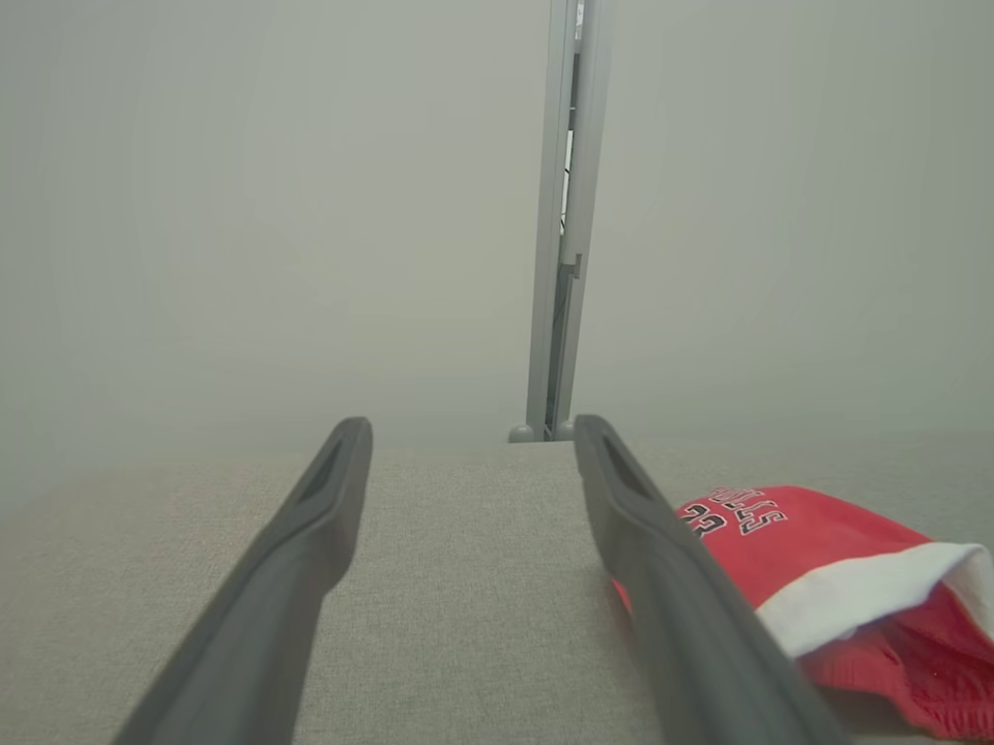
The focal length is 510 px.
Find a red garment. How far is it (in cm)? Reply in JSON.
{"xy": [981, 674], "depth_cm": 22.5}
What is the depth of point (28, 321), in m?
0.655
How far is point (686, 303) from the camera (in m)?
0.737
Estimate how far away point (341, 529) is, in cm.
8.2
